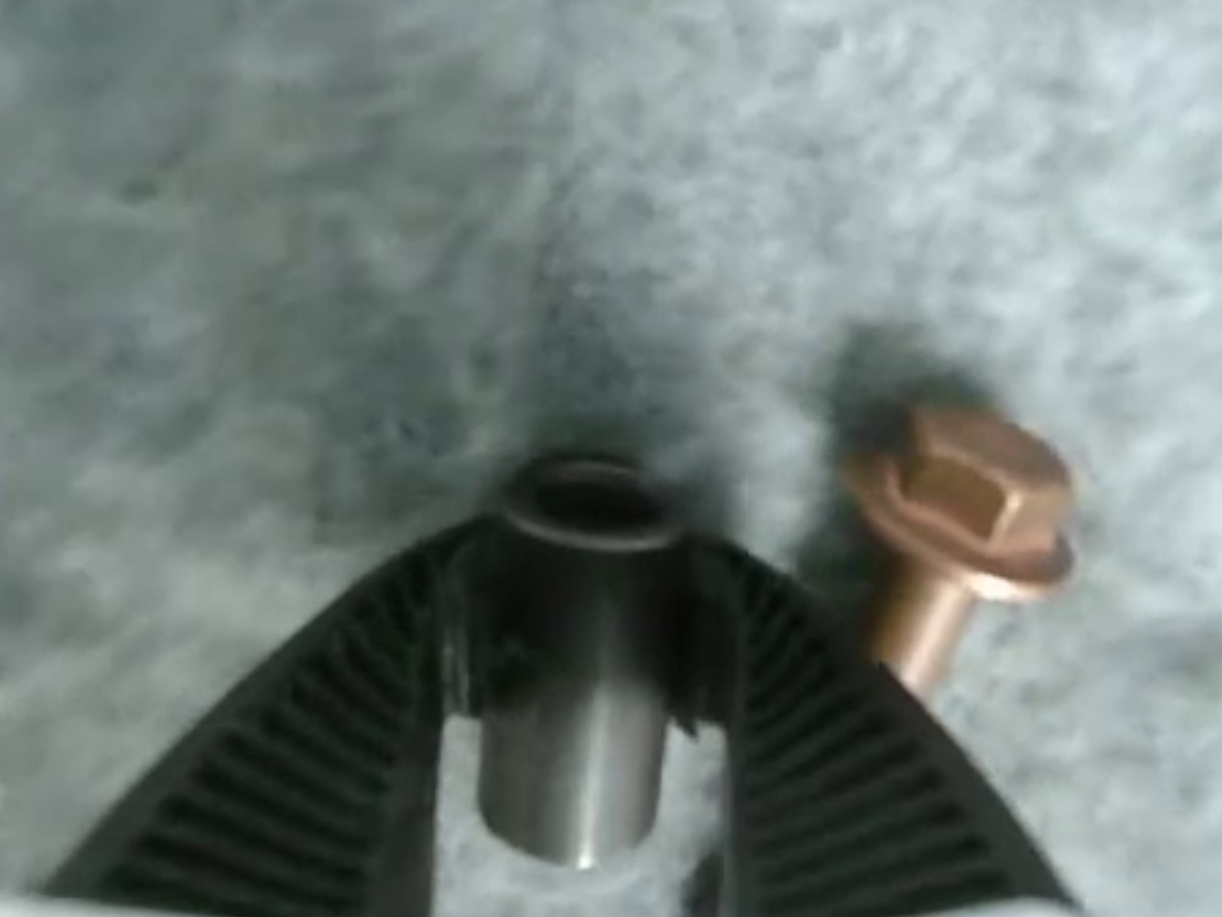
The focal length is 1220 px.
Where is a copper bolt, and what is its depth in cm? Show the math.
Pixel: (972, 507)
Edge pixels: (883, 455), (1005, 601)
Apparent size = sqrt((1005 - 883)**2 + (601 - 455)**2) = 190 px
Physical size ~ 1.6 cm
Distance = focal length * physical size / apparent size = 1220 * 1.6 / 190 = 10.3 cm
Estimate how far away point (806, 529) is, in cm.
11.9
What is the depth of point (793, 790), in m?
0.089
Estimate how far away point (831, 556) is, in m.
0.120
